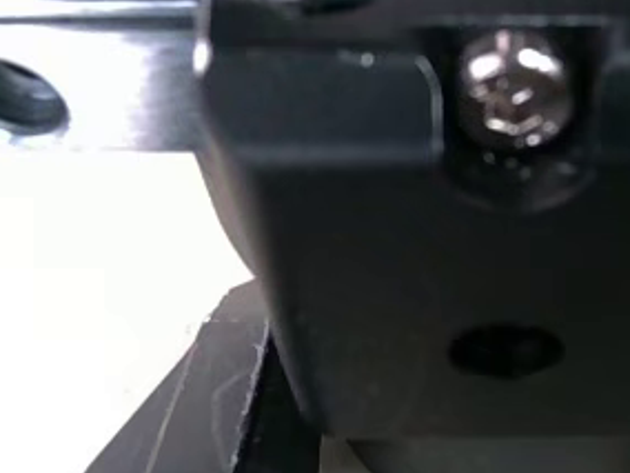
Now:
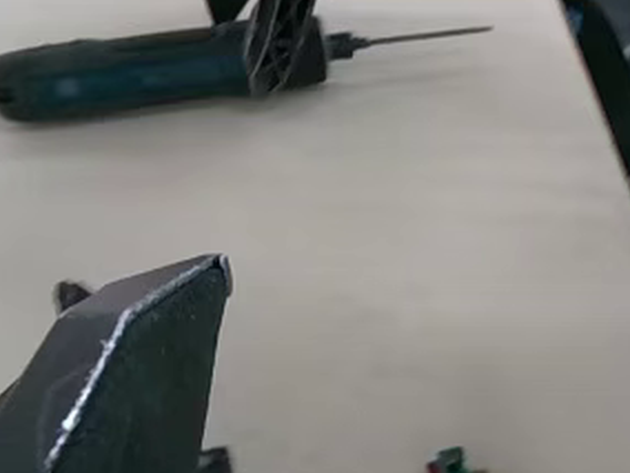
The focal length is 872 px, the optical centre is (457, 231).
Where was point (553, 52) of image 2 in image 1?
out of view
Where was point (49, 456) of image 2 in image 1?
on the gripper
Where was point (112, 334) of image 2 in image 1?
on the gripper
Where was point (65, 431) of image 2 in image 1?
on the gripper
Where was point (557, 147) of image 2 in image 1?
out of view
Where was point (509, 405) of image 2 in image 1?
out of view
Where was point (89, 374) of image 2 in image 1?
on the gripper
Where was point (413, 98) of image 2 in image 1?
out of view
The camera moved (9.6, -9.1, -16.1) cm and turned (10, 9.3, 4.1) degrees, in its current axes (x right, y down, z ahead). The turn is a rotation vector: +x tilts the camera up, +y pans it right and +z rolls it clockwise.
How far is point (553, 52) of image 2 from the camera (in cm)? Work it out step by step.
In image 1: out of view, so can't triangulate
Depth by eye: about 49.8 cm
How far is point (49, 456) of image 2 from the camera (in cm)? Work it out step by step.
In image 1: it moves with the camera, so can't triangulate
Depth by eye: about 6.1 cm
